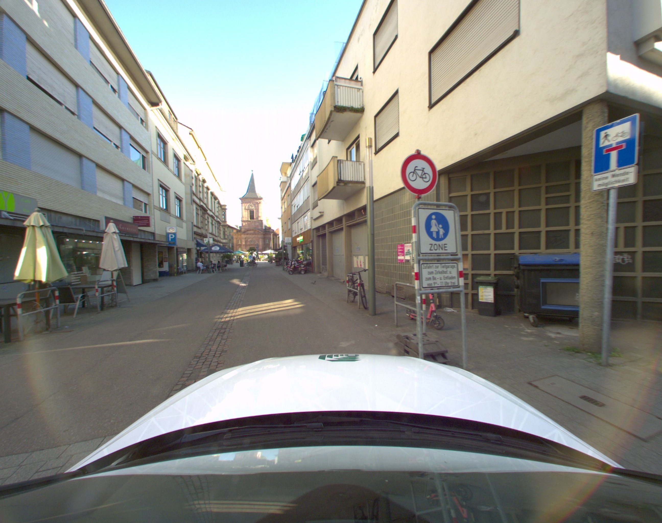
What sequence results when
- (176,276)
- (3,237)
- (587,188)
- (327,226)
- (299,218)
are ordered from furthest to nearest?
(299,218) → (176,276) → (327,226) → (3,237) → (587,188)

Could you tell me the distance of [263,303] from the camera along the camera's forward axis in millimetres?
8529

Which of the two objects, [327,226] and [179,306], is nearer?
[179,306]

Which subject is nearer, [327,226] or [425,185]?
[425,185]

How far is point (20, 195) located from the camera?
21.5 ft

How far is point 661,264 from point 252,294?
11746 millimetres

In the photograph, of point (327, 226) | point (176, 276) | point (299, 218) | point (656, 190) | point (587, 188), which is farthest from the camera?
point (299, 218)

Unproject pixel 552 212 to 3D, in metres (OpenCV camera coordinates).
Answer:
(4.97, -1.06, 5.67)

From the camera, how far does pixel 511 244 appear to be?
6.05m

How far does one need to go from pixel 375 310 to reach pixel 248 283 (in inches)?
443

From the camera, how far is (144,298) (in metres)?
9.76

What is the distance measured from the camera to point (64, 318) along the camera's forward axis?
21.8ft

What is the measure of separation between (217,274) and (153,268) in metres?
6.99

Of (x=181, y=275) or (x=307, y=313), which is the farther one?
(x=181, y=275)

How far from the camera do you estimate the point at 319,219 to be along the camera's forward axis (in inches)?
737

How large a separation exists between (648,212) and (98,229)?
18.0 m

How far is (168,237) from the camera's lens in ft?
64.4

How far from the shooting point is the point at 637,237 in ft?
16.6

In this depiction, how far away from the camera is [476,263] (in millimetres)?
6399

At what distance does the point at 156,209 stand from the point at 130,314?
14082 mm

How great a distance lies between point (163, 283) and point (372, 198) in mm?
15597

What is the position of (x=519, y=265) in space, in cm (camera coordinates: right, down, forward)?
(375, 10, 505)

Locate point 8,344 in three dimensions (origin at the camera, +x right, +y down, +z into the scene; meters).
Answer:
(-6.18, 1.57, 4.68)
